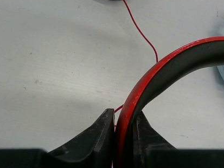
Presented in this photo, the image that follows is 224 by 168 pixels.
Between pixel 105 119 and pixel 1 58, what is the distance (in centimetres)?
27.0

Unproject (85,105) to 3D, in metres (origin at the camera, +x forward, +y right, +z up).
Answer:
(0.367, -0.044, -0.037)

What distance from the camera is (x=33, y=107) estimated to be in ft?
1.109

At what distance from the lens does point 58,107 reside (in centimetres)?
35.1

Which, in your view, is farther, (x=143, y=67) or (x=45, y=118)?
(x=143, y=67)

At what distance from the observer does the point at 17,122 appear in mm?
327

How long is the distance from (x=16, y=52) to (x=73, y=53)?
0.086m

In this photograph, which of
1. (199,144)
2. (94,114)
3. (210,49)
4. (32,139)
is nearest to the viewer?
(210,49)

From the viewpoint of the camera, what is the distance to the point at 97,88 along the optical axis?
0.378m

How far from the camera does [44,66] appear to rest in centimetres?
35.1

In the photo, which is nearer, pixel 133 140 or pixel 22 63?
pixel 133 140

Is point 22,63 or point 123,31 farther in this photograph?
point 123,31

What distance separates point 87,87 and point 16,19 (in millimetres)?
152

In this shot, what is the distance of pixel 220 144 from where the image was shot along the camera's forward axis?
1.530 feet

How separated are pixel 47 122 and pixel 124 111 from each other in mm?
254

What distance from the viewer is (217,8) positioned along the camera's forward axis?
51.5cm

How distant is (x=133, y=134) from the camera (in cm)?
9.7

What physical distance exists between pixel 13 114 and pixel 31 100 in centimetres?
3.2

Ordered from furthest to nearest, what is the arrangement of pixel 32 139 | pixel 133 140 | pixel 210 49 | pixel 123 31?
pixel 123 31 > pixel 32 139 > pixel 210 49 > pixel 133 140

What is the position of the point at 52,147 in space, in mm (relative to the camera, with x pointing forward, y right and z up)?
(340, -93, -100)

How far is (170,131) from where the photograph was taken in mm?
422

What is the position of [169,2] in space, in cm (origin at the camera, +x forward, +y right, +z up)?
(45.9, 12.5, 17.8)

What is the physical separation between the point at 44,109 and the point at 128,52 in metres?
0.182
